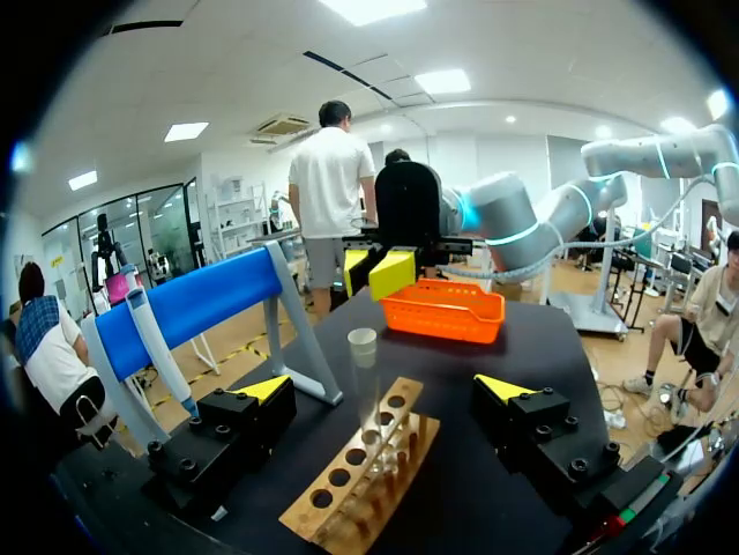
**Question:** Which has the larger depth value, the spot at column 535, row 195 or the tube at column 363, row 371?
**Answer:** The spot at column 535, row 195 is deeper.

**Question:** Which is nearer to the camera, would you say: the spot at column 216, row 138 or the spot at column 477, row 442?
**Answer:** Going with the spot at column 477, row 442.

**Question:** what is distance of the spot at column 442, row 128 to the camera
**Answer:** About 4.08 m.

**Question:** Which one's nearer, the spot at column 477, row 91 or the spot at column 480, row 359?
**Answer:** The spot at column 480, row 359, by the look of it.

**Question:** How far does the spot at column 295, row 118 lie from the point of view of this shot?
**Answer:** Depth: 3.03 m.

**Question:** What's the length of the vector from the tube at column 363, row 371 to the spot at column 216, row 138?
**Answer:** Looks like 4.57 m.

